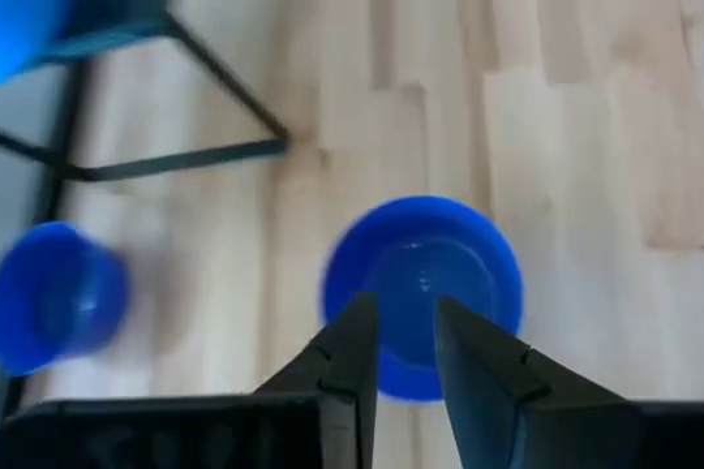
From the wrist camera, does the blue bowl seen at (x=56, y=295) show up left or right of the gripper? It's left for the blue bowl seen at (x=56, y=295).
In the direction the gripper is pointing, how far off is the blue bowl seen at (x=56, y=295)? (Unit: mm) 243 mm more.
